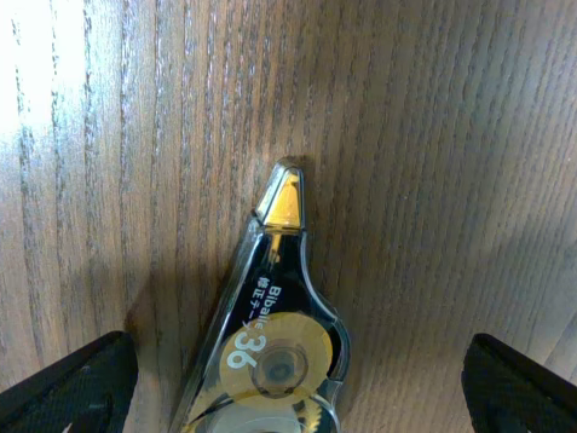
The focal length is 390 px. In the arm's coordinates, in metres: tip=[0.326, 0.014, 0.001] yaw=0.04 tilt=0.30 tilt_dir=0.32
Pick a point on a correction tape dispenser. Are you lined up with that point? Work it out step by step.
Correction tape dispenser: at (270, 350)
Spot straight below the gripper: (289, 346)
Offset right in the image ≈ -0.005 m
Offset up in the image ≈ 0.000 m
Image right, in the arm's axes = (cos(yaw), sin(yaw)) = (cos(0.04), sin(0.04)) = (0.999, 0.040)
Image up, in the arm's axes = (-sin(yaw), cos(yaw)) = (-0.040, 0.999)
Move = offset right · image right + offset up · image up = -0.005 · (0.999, 0.040) + 0.000 · (-0.040, 0.999) = (-0.005, 0.000) m
Goal = tip + move = (0.326, 0.014) + (-0.005, 0.000) = (0.321, 0.014) m
Length of the move = √((-0.005)² + 0.000²) = 0.005 m
Lined up (within 0.02 m)? 0.005 < 0.02, so yes
